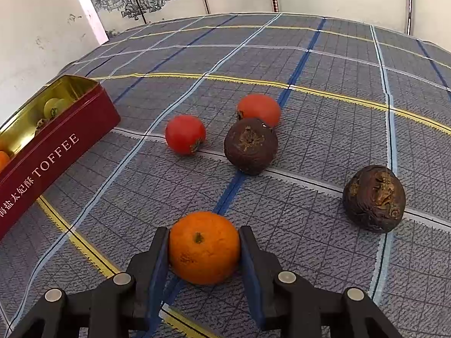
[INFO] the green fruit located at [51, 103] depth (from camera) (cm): 28.3
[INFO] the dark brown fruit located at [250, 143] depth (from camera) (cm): 14.6
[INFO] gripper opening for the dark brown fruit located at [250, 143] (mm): 34
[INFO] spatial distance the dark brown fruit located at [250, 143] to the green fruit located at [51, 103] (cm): 30.3
